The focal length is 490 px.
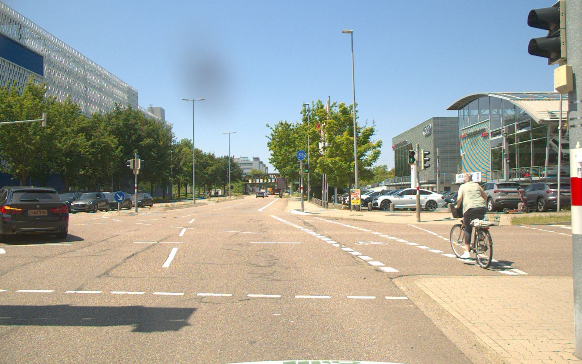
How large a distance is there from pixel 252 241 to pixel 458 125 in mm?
54636

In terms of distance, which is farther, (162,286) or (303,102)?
(303,102)

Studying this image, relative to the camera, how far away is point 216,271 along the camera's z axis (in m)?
8.63

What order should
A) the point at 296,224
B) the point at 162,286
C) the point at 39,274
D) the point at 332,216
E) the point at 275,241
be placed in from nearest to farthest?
the point at 162,286 < the point at 39,274 < the point at 275,241 < the point at 296,224 < the point at 332,216

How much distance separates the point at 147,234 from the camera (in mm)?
15547

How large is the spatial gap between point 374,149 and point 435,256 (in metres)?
20.5

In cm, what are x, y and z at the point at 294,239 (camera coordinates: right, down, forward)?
(-3, 163, 1379)

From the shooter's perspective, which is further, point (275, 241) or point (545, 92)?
point (545, 92)

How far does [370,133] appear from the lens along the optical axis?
1251 inches

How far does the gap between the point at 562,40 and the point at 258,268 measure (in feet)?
19.8

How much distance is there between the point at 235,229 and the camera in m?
17.5

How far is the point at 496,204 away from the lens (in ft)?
30.4

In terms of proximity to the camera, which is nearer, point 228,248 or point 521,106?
point 228,248

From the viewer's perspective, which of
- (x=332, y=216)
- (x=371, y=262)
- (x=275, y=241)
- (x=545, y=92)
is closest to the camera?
(x=371, y=262)

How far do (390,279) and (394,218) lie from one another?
14.9 meters

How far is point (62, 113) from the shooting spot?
5423 centimetres

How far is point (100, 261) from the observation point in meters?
9.89

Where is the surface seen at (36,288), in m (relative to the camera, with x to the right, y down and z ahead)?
(-3.78, 1.52, 7.12)

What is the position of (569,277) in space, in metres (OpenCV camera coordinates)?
(4.53, 1.55, 8.11)

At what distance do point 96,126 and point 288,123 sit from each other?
87.4 feet

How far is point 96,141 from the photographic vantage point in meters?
64.0

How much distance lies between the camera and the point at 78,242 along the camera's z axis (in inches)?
526

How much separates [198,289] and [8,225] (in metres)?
7.75
